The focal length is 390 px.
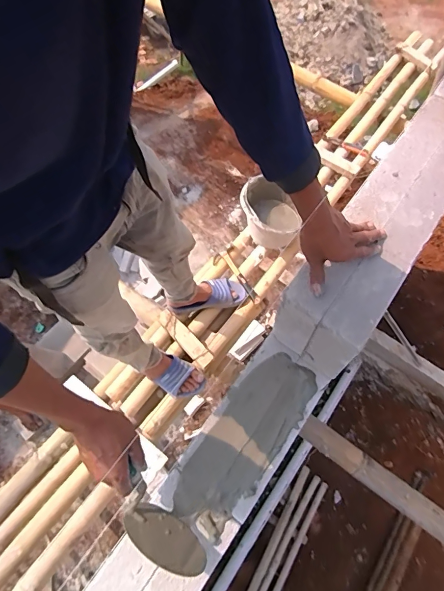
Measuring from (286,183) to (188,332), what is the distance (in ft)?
3.129

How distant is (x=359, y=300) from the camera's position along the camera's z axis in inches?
23.93

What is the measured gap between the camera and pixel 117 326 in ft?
2.726

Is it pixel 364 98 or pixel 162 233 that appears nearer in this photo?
pixel 162 233

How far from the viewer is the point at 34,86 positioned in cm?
26.2

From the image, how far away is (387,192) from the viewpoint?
690mm

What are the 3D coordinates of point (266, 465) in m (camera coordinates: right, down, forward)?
(0.080, 0.298, 0.700)

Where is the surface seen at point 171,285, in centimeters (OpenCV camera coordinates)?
(-15.0, -3.3, 118.0)

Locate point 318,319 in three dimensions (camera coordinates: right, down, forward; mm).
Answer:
(151, 37, 603)

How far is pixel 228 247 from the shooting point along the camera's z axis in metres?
1.546

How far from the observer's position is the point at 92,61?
0.966ft

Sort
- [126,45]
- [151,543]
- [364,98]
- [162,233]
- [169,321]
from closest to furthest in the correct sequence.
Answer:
[126,45] < [151,543] < [162,233] < [169,321] < [364,98]

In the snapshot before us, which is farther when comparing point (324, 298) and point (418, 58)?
point (418, 58)

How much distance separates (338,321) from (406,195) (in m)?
0.291

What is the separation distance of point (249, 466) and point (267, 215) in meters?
1.024

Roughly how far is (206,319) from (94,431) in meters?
0.920

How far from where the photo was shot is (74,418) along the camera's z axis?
0.534 meters

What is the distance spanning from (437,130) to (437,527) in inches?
48.59

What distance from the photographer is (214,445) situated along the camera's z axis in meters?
0.714

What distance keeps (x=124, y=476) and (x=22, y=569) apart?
93.0cm

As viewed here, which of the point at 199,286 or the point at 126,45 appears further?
the point at 199,286

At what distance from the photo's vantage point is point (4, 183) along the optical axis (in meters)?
0.300

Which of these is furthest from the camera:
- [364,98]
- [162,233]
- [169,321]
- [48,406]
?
[364,98]
